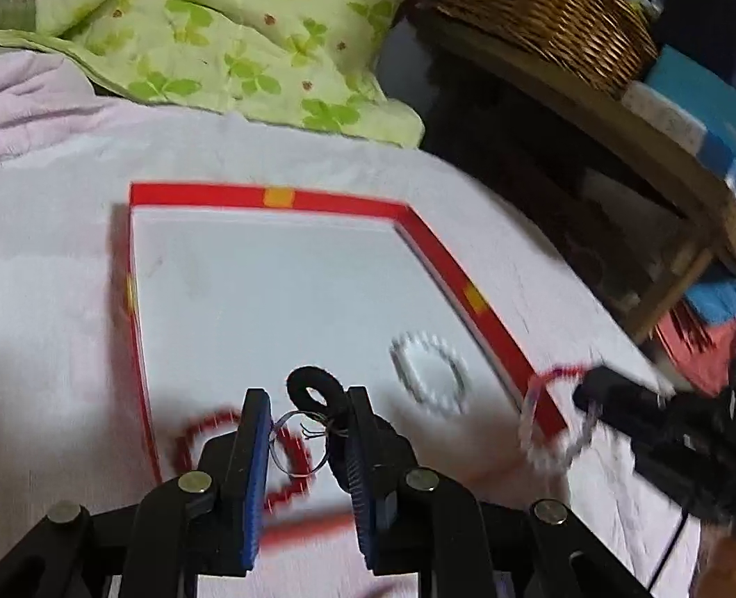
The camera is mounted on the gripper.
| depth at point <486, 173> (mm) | 1049 |
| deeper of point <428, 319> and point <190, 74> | point <190, 74> |
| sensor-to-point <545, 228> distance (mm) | 925 |
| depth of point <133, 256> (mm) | 249 |
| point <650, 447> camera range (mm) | 172 |
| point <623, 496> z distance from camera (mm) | 290 |
